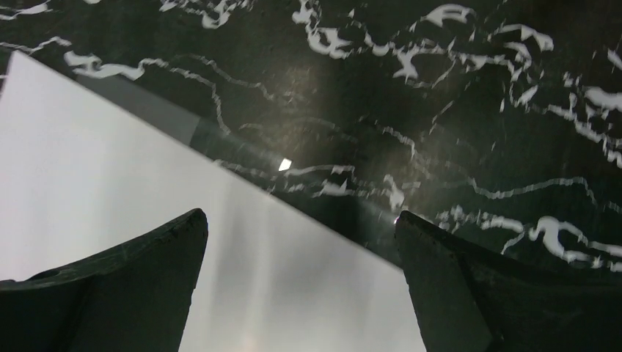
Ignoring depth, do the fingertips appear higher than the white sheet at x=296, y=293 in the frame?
yes
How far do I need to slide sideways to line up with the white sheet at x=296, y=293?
0.3cm left
